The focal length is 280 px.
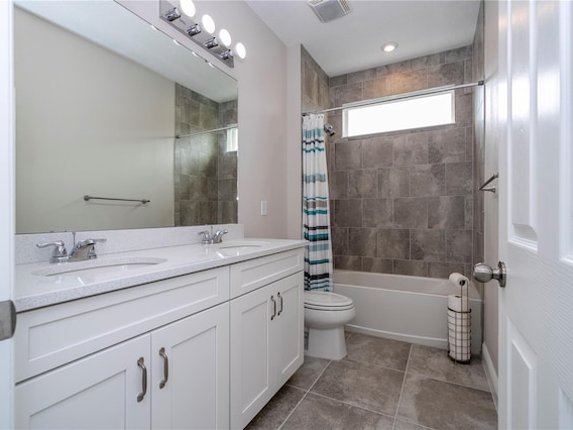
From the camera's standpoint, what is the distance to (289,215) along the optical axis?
8.76 ft

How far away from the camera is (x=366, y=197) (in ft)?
10.5

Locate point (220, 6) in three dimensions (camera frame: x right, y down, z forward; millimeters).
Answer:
(-447, -1406, 1892)

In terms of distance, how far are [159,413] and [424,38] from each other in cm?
329

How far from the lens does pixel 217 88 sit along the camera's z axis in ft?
6.17

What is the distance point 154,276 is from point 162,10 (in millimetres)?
1475

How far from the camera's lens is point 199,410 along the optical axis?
104 centimetres

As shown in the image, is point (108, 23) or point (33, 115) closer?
point (33, 115)

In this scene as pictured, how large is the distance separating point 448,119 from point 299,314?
2488mm

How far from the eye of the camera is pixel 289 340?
167 cm

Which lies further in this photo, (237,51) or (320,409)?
(237,51)

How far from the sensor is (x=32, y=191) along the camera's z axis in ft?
3.49

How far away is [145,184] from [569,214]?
5.18 feet

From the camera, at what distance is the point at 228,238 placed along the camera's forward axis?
77.1 inches

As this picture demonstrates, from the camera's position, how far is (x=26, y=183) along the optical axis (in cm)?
105

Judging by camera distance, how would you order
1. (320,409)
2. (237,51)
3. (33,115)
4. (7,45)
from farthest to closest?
(237,51) > (320,409) > (33,115) > (7,45)

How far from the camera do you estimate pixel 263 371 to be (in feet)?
4.68

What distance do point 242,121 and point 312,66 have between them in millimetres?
1327

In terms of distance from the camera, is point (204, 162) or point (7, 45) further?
point (204, 162)

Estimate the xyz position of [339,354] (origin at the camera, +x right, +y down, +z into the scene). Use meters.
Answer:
(0.39, 1.04, 2.11)

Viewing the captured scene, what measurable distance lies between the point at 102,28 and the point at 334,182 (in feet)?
8.48

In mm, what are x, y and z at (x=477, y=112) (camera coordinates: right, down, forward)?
(1619, -869, 2395)

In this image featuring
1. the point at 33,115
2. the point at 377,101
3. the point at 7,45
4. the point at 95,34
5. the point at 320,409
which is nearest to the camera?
the point at 7,45
